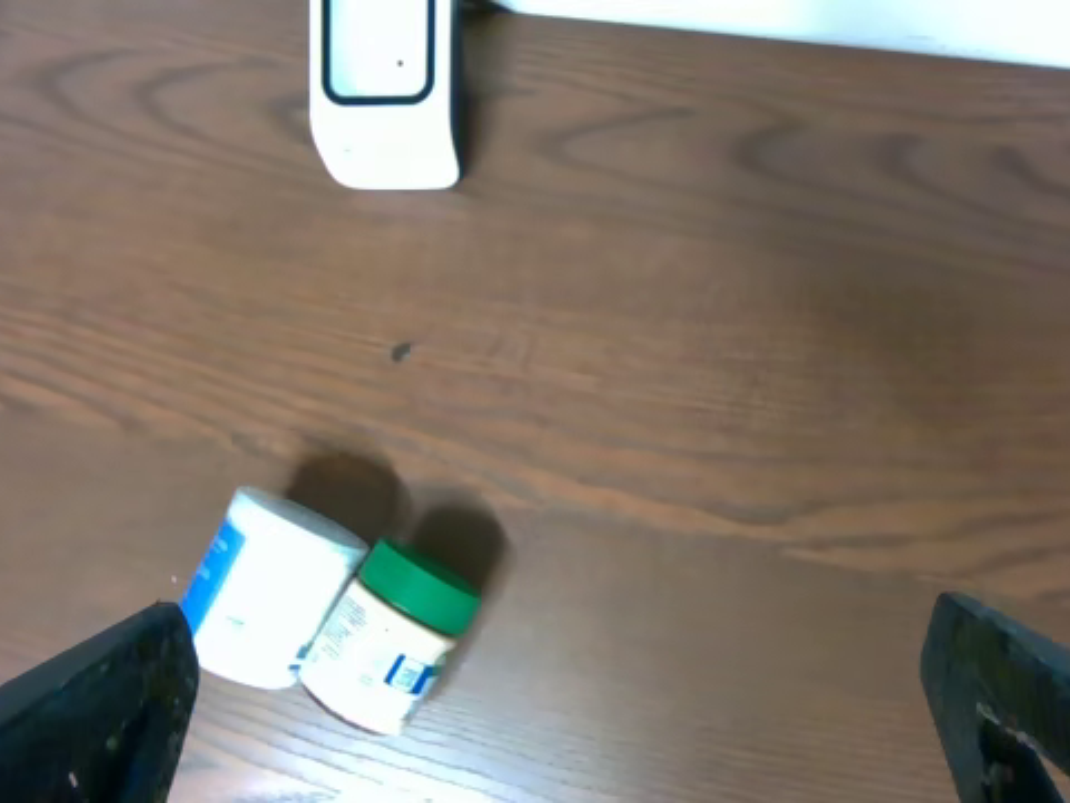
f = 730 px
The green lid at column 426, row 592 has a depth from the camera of 38.0 centimeters.
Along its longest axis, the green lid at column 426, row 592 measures 6.6 centimeters.
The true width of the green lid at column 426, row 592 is 3.2 centimeters.
